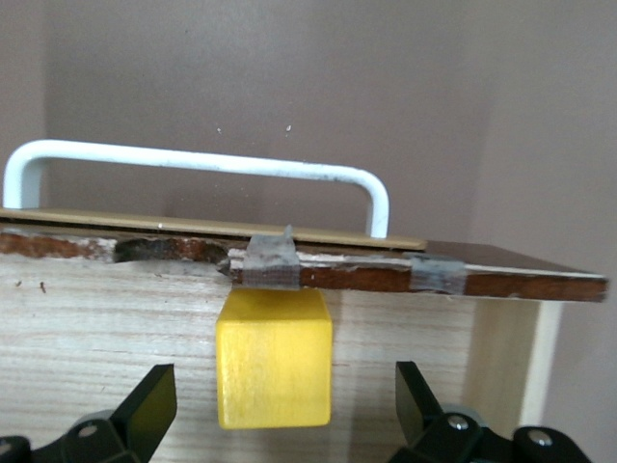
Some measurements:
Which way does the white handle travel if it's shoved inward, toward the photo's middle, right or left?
Right.
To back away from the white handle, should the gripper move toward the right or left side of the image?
Right.
